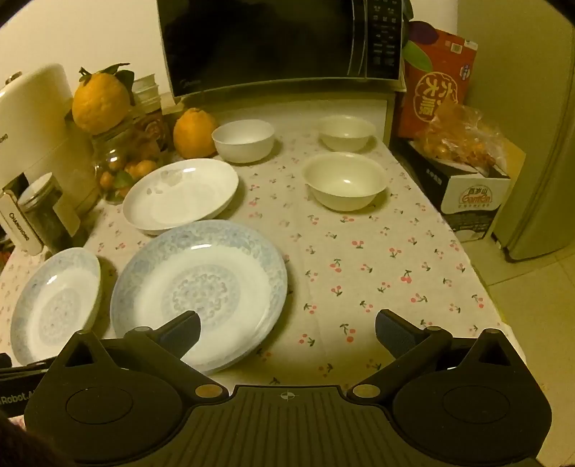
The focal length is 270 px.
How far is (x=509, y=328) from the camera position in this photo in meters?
0.20

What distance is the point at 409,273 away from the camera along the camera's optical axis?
0.870 feet

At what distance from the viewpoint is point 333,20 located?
14.27 inches

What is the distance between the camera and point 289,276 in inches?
10.78

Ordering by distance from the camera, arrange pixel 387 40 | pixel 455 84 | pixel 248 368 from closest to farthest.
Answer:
pixel 248 368, pixel 387 40, pixel 455 84

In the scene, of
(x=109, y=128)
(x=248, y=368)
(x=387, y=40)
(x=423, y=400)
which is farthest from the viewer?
(x=387, y=40)

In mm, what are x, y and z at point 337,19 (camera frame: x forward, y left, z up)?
(362, -88, 382)

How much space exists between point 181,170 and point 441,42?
70.3 centimetres

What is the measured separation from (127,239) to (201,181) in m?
0.15

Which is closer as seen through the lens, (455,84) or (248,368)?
(248,368)

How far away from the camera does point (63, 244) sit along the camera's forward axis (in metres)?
0.30

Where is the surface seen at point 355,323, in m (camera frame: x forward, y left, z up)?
(0.229, -0.062, -0.081)

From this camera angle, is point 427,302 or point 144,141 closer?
point 427,302

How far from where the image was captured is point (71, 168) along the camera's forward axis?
0.33 meters

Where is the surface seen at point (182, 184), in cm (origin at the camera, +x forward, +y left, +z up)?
(40.7, 16.9, 8.0)

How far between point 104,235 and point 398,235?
0.41m

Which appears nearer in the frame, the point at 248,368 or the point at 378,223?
the point at 248,368

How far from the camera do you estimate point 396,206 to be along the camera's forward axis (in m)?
0.35

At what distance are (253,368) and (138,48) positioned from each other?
681 millimetres

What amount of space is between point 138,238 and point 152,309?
0.13m

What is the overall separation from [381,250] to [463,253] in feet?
0.36

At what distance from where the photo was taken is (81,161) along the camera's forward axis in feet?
1.16

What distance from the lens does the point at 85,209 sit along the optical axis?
1.252 feet
